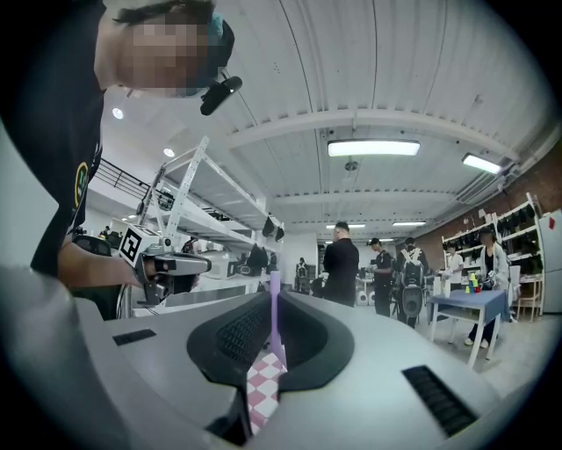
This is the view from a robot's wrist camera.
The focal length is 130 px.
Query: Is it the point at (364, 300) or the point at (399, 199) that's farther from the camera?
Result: point at (364, 300)
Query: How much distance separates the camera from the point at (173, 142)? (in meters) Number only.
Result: 1.72
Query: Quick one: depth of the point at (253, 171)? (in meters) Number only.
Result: 2.48
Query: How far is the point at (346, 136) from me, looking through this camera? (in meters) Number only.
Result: 1.54
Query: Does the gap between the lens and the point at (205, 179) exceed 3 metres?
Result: no
